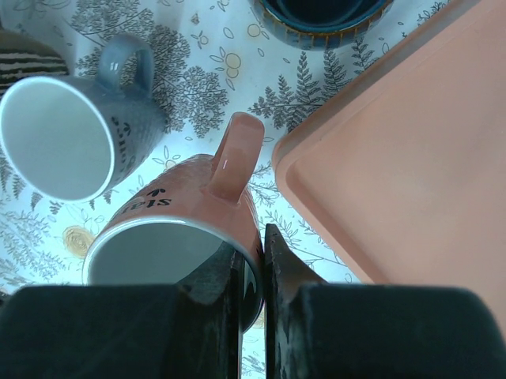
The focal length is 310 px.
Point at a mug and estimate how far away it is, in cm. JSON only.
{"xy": [76, 134], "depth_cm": 19.1}
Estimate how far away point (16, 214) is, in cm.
30.2
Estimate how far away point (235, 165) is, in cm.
10.8
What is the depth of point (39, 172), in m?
0.178
